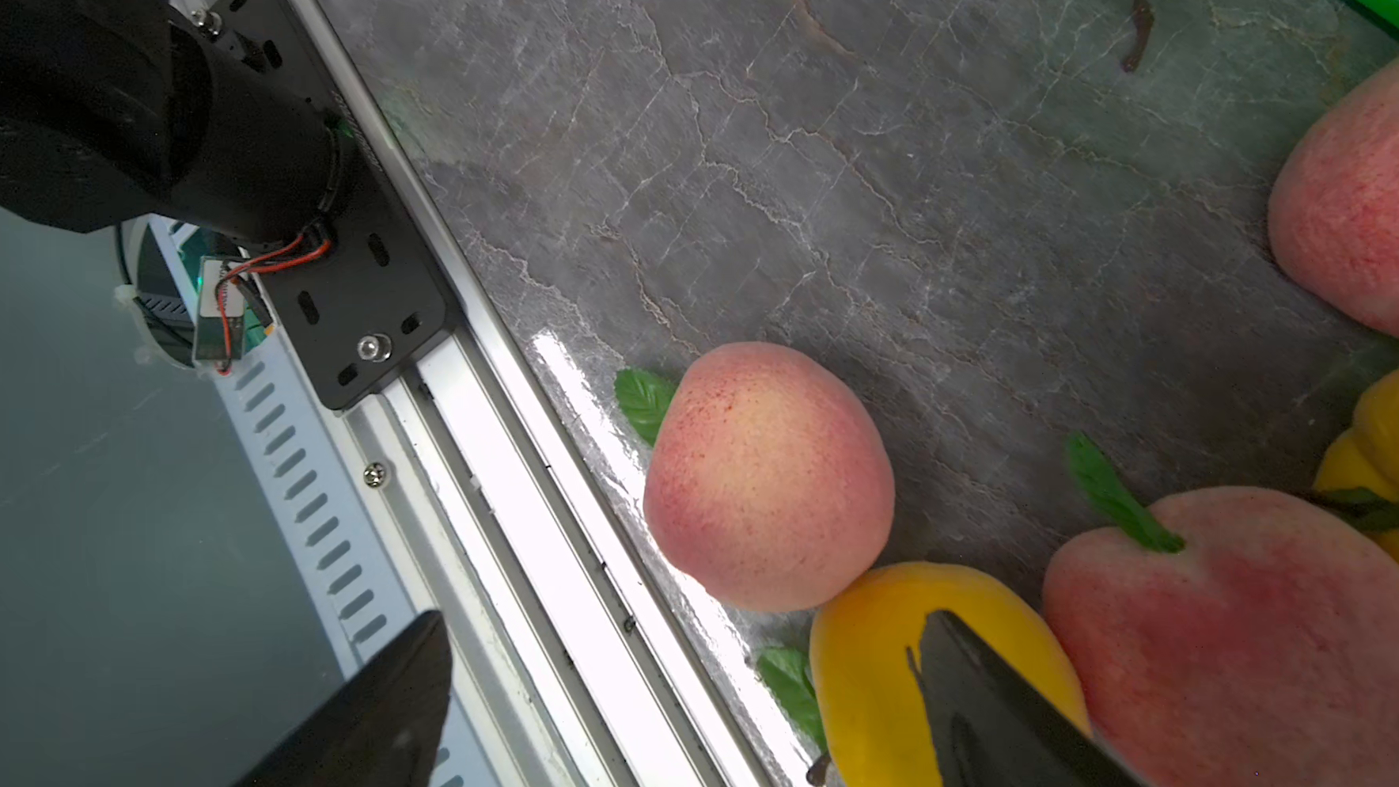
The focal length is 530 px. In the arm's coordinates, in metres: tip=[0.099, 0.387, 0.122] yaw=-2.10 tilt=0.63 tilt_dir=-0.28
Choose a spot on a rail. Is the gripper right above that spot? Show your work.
Rail: pixel (517, 535)
Where the gripper would land: (712, 572)
Offset right in the picture ≈ -0.089 m
Offset up in the picture ≈ -0.007 m (measured in the arm's xy plane; from this camera angle, the point appears above the landing spot)
Picture right, in the arm's axes = (cos(yaw), sin(yaw)) = (cos(-2.10), sin(-2.10)) = (-0.505, -0.863)
Picture up, in the arm's axes = (-sin(yaw), cos(yaw)) = (0.863, -0.505)
Move = offset right × picture right + offset up × picture up = -0.089 × (-0.505, -0.863) + (-0.007) × (0.863, -0.505) = (0.039, 0.080) m
Target = tip + move = (0.099, 0.387) + (0.039, 0.080) = (0.138, 0.467) m
Distance to move = √(0.039² + 0.080²) = 0.089 m
Lined up (within 0.02 m)? 0.089 ≥ 0.02, so no
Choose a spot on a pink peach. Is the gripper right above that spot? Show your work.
Pink peach: pixel (768, 476)
Where the gripper would land: (712, 572)
Offset right in the picture ≈ 0.015 m
Offset up in the picture ≈ 0.024 m
Picture right, in the arm's axes = (cos(yaw), sin(yaw)) = (cos(-2.10), sin(-2.10)) = (-0.505, -0.863)
Picture up, in the arm's axes = (-sin(yaw), cos(yaw)) = (0.863, -0.505)
Move = offset right × picture right + offset up × picture up = 0.015 × (-0.505, -0.863) + 0.024 × (0.863, -0.505) = (0.013, -0.025) m
Target = tip + move = (0.099, 0.387) + (0.013, -0.025) = (0.112, 0.362) m
Distance to move = √(0.013² + (-0.025)²) = 0.028 m
Lined up (within 0.02 m)? 0.028 ≥ 0.02, so no
